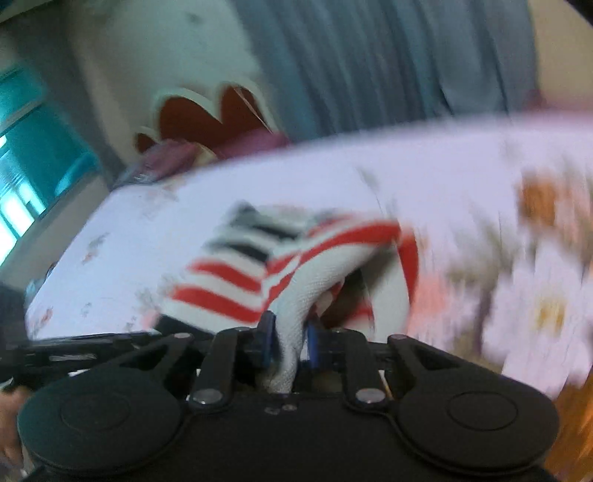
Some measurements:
Has the surface at column 487, row 222 got more than 4 inches of space between it and the camera?
Yes
Has the surface at column 439, row 192 got more than 20 inches of space between it and the camera?
No
Has the surface at column 136, row 119 got more than 36 inches of space between it and the camera?
Yes
Has the surface at column 444, row 365 got more than 5 inches of space between it and the camera?
No
Has the surface at column 200, row 50 got more than 30 inches of space between it and the camera?
Yes
